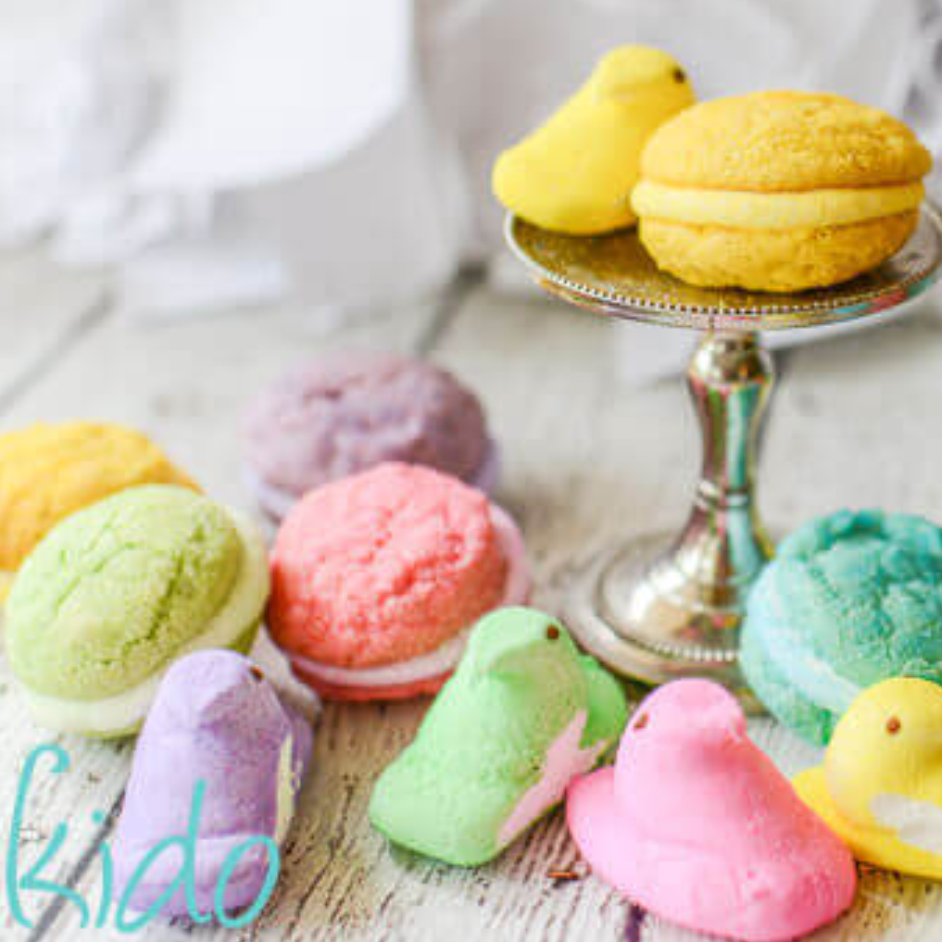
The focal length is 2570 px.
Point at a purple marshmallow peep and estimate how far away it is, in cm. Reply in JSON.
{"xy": [234, 782], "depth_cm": 42.6}
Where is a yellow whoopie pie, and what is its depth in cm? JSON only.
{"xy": [779, 190], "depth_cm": 44.0}
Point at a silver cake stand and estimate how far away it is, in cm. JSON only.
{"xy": [729, 398], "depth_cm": 48.3}
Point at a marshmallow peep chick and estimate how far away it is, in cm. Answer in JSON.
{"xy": [940, 793], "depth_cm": 42.6}
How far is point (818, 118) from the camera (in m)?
0.45
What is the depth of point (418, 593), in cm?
46.5
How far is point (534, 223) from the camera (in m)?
0.48
